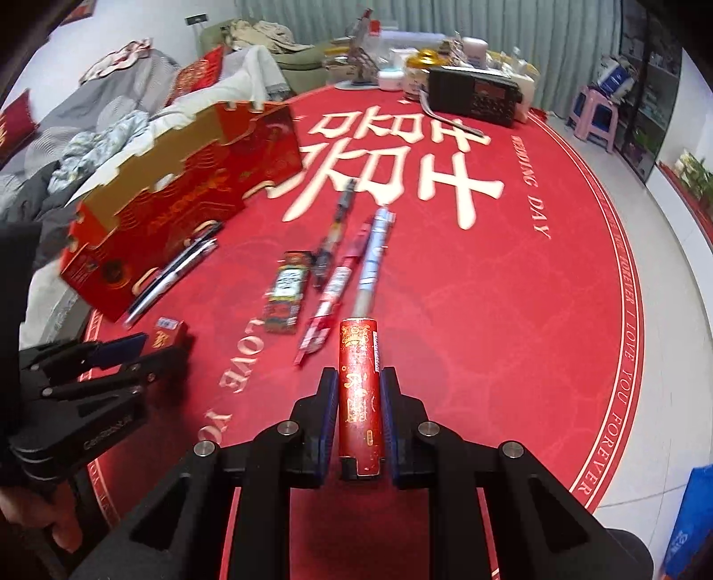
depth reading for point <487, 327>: 172 mm
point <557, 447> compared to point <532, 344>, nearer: point <557, 447>
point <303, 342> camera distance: 173 mm
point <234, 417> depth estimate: 156 mm
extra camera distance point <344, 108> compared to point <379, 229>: 207 mm
